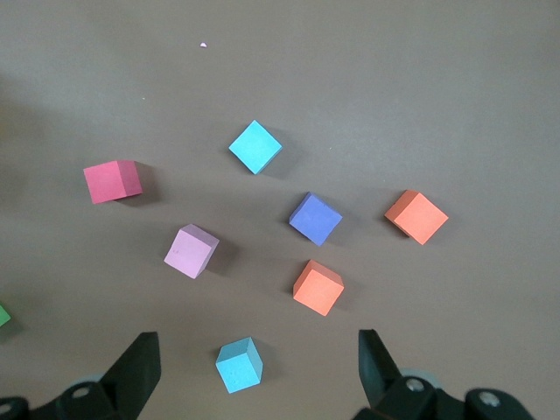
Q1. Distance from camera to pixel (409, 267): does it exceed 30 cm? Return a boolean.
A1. True

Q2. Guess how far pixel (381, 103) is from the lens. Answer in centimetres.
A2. 56.0

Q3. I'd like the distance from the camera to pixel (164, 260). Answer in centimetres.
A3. 55.7

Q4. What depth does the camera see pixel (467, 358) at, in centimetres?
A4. 61.0

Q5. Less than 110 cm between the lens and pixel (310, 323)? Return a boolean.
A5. True

